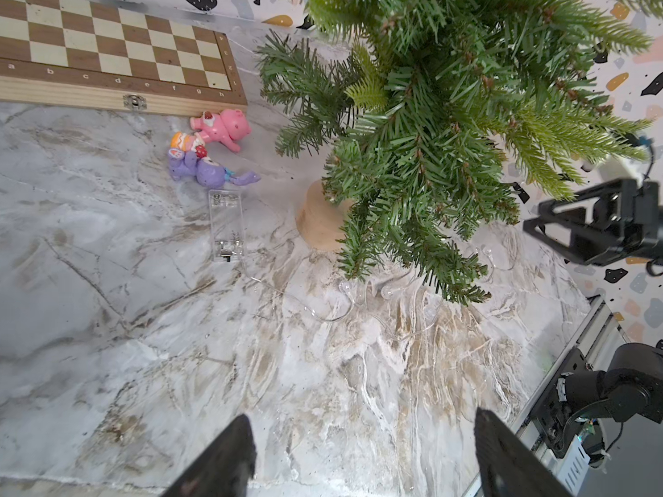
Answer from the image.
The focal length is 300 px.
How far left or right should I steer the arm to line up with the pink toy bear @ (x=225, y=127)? Left 0.174 m
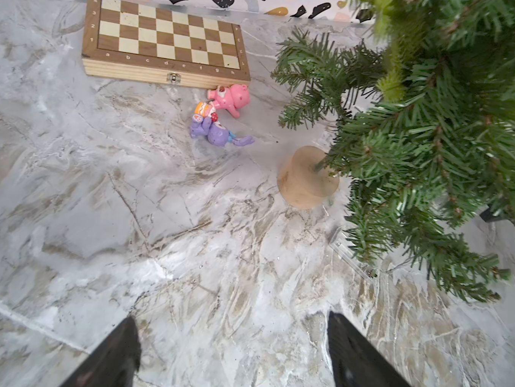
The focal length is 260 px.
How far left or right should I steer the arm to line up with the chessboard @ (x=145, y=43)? Left 0.131 m
